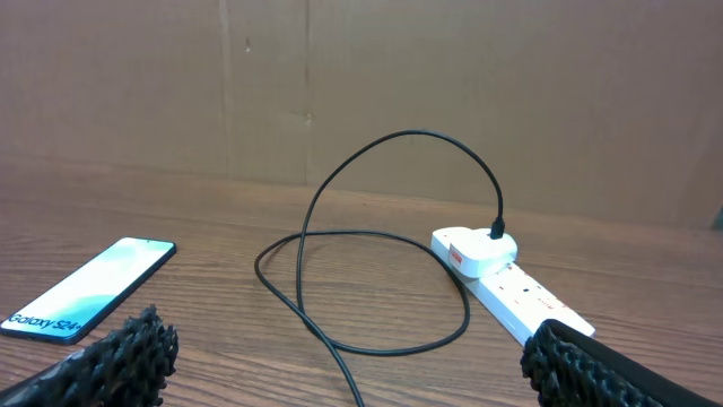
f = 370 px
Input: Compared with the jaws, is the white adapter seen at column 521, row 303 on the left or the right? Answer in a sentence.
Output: The lateral correction needed for the white adapter seen at column 521, row 303 is to the right.
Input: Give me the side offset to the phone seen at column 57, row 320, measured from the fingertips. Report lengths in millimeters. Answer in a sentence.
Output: Relative to the jaws, the side-to-side position of the phone seen at column 57, row 320 is 274 mm left.
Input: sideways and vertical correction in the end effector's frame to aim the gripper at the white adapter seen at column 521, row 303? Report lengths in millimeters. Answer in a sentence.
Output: Aligning the claw with the white adapter seen at column 521, row 303 in the gripper frame takes 157 mm right and 165 mm down.
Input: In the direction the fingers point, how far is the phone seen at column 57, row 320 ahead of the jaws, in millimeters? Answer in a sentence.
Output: Looking down the gripper's axis, the fingertips are behind the phone seen at column 57, row 320 by 181 mm.
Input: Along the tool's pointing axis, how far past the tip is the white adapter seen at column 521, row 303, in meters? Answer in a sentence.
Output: The forward distance from the fingertips along the tool axis to the white adapter seen at column 521, row 303 is 0.211 m.
